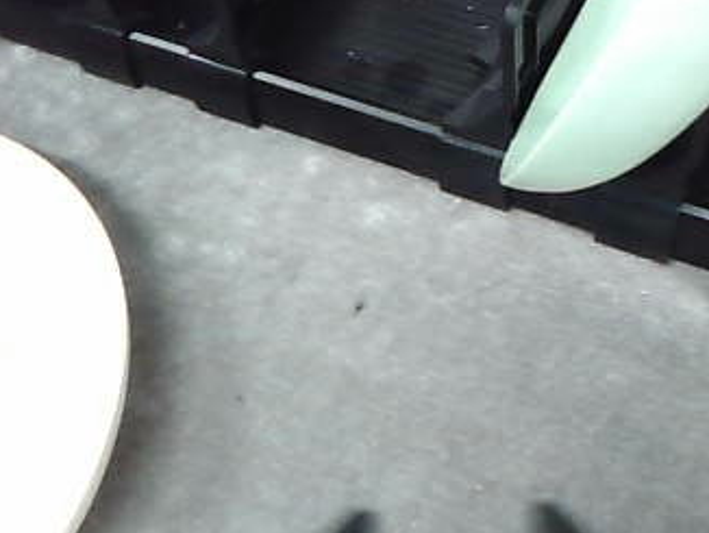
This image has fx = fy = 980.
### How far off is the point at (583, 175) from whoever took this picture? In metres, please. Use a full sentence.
In camera coordinates, the point at (583, 175) has a depth of 0.206 m.

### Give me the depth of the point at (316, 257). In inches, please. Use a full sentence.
The point at (316, 257) is at a depth of 12.0 in.

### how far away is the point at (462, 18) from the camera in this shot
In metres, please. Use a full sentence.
Along the camera's viewing axis, the point at (462, 18) is 0.338 m out.

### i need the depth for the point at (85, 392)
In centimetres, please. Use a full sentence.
The point at (85, 392) is at a depth of 28.1 cm.

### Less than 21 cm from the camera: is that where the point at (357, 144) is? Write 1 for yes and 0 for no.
0

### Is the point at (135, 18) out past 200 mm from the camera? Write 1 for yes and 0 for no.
1

